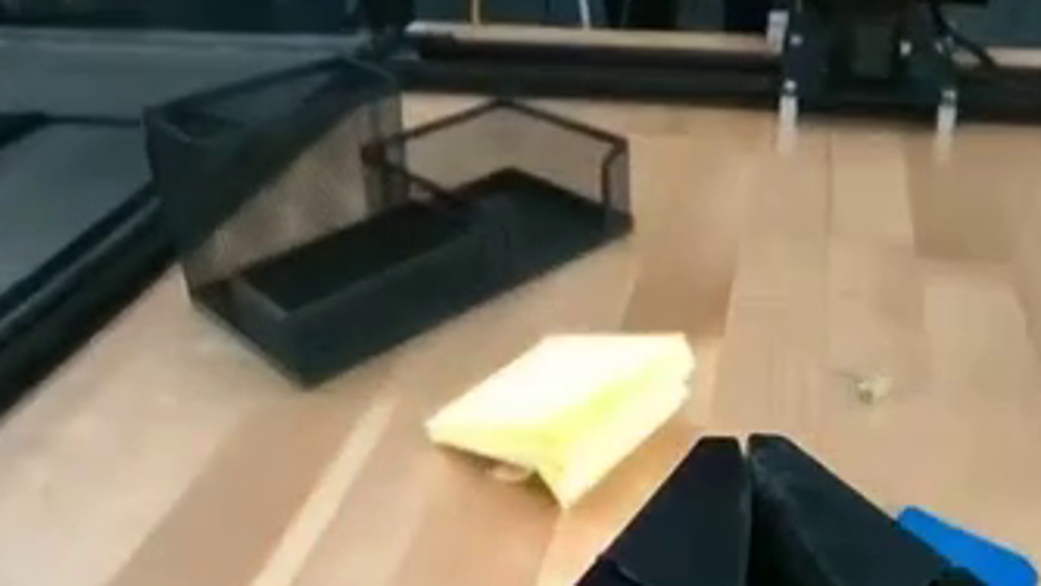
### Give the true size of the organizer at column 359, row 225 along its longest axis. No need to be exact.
217 mm

